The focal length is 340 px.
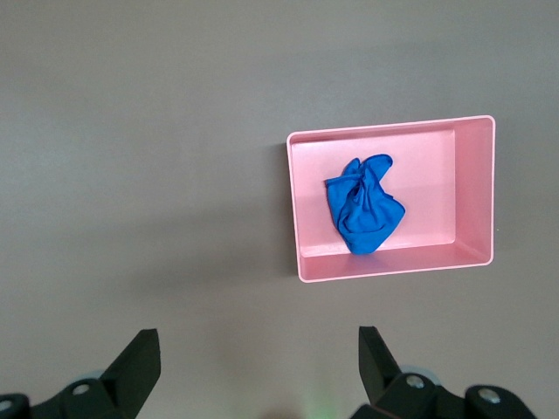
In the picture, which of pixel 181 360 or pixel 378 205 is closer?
pixel 378 205

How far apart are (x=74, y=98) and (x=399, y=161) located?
0.589 m

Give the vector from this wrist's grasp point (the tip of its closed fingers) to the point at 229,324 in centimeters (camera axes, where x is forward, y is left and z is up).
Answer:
(50.1, 9.2, -16.4)

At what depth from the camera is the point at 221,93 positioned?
1.933 ft

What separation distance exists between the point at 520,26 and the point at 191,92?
1.895 feet

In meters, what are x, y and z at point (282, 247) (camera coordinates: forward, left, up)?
(0.639, -0.002, -0.069)

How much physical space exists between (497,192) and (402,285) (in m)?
0.249

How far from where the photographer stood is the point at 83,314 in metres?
0.657

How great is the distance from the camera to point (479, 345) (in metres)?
0.680

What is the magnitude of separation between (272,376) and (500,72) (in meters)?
0.715

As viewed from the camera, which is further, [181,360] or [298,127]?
[181,360]

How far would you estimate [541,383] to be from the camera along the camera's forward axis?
27.45 inches

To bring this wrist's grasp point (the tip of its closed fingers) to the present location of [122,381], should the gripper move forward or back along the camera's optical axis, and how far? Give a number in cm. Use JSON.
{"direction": "back", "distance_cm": 4.8}

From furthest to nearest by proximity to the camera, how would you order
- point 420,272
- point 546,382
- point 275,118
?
point 546,382 → point 420,272 → point 275,118

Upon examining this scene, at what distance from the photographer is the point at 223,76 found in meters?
0.584

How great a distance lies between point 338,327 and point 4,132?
714 mm

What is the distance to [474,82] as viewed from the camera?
592 millimetres

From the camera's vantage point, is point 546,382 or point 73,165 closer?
point 73,165

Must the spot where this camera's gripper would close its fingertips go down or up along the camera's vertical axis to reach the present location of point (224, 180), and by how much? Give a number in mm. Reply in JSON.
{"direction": "up", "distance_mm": 115}

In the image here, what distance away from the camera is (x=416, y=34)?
57.6 centimetres

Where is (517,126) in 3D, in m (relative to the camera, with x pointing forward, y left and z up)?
(0.606, -0.427, 0.154)

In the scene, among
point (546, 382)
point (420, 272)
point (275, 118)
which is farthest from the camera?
point (546, 382)

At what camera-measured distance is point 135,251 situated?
63.6cm

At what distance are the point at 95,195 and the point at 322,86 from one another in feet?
1.495

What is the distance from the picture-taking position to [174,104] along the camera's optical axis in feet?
1.939

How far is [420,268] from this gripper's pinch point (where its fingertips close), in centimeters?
47.0

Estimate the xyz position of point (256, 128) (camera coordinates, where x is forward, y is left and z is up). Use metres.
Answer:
(0.600, 0.045, 0.146)
